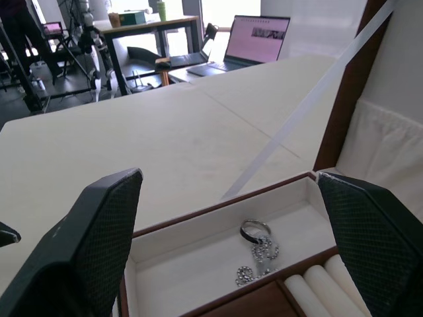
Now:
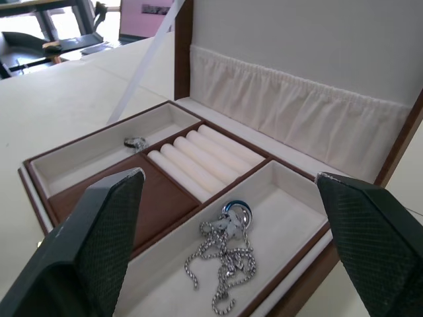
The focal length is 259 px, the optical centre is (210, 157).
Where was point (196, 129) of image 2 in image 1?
hidden
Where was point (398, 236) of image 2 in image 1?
on the gripper
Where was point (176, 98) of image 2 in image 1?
[316, 168]
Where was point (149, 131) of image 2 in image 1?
[274, 212]
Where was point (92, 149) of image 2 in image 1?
[198, 231]
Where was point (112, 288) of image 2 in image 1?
on the gripper
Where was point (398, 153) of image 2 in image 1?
out of view
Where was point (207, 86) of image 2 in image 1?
[380, 165]
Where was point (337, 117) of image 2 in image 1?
out of view
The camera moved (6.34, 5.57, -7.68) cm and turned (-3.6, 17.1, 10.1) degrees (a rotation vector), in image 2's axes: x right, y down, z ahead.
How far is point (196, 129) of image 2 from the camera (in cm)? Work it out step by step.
Same point in image 1: hidden, so can't triangulate
Depth by eye: about 25.9 cm
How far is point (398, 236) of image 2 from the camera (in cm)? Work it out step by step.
Same point in image 1: it moves with the camera, so can't triangulate
Depth by eye: about 6.1 cm
